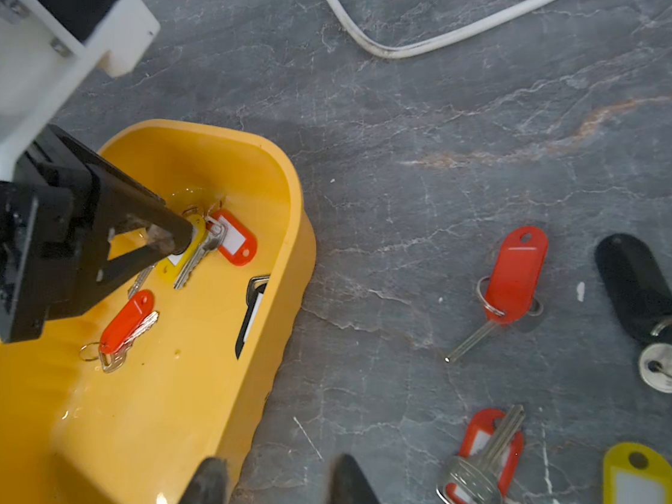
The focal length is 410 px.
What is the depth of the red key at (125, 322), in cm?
27.7
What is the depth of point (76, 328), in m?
0.282
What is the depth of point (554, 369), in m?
0.187
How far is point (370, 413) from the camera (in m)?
0.210
